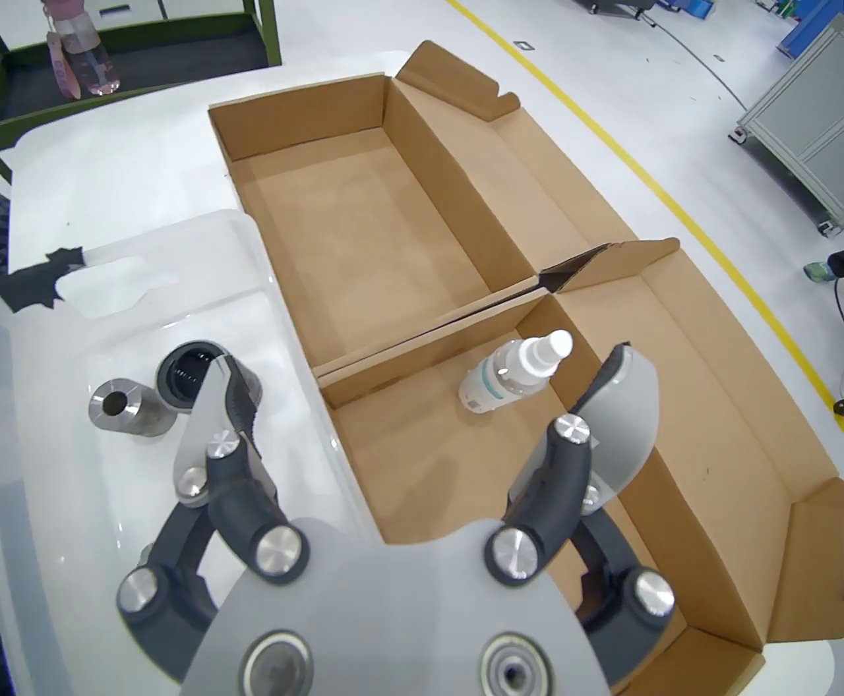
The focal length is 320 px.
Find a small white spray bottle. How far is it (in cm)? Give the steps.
Pixel: (512, 375)
Endpoints: (505, 342), (527, 396)
Apparent size = sqrt((527 - 505)^2 + (396 - 342)^2) = 58 px
Physical size ≈ 3.9 cm
Distance = focal length * physical size / apparent size = 320 * 3.9 / 58 = 21.5 cm
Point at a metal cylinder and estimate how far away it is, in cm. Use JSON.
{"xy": [124, 410], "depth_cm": 21.8}
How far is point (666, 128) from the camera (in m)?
1.779
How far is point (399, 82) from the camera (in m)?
0.374
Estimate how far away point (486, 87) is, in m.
0.444
